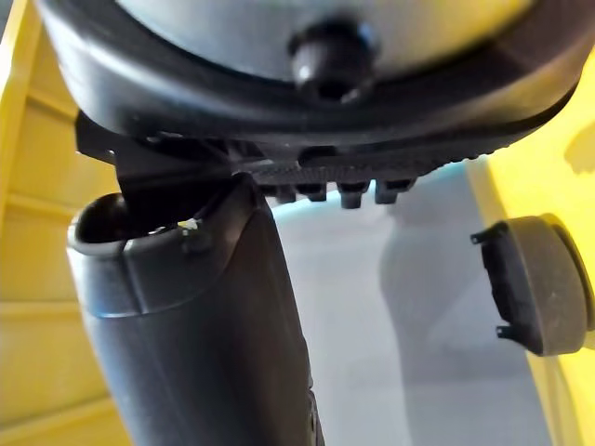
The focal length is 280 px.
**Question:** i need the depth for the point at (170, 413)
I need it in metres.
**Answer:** Its depth is about 0.064 metres.

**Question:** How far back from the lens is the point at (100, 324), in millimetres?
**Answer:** 61 millimetres from the camera.

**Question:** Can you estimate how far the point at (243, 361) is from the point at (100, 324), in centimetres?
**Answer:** roughly 3.2 centimetres

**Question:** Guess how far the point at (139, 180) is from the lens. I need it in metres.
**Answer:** 0.068 metres.

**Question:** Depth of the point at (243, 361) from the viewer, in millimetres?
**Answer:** Maybe 65 millimetres.

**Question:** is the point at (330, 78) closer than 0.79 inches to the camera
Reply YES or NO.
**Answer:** NO

